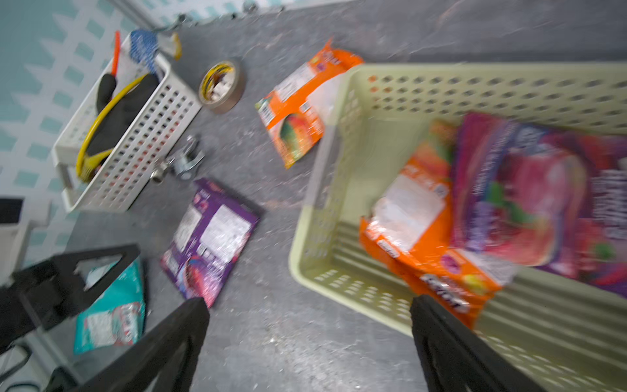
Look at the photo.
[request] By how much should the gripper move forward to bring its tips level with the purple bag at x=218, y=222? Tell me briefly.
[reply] 20.8cm.
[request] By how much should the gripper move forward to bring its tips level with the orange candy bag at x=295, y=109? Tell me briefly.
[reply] 26.2cm.
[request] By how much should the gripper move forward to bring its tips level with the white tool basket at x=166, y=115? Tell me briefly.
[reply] 34.7cm.
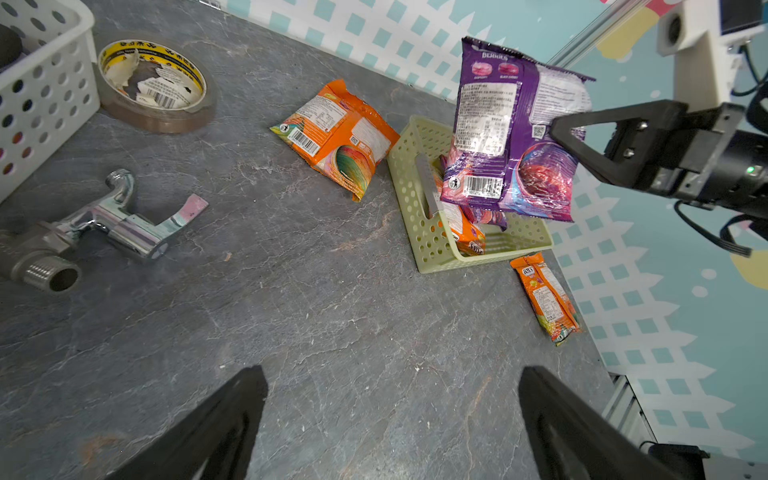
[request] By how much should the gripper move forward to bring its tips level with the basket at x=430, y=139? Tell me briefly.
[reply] 39.9cm.
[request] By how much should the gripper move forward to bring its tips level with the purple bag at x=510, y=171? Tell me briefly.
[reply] 18.5cm.
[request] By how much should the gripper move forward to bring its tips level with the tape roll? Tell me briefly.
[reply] 20.5cm.
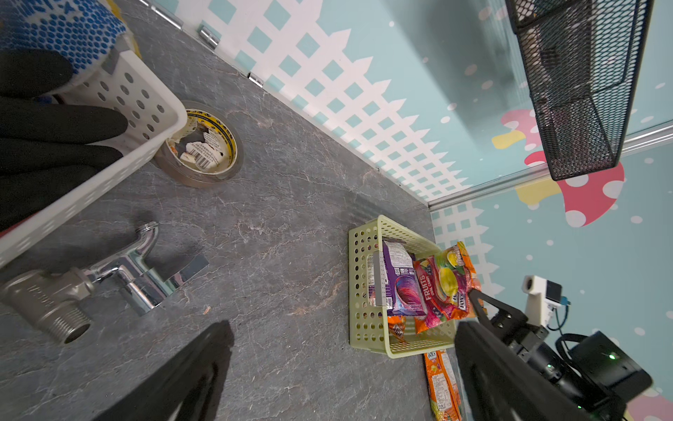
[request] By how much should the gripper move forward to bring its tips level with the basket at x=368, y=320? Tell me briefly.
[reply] 19.5cm.
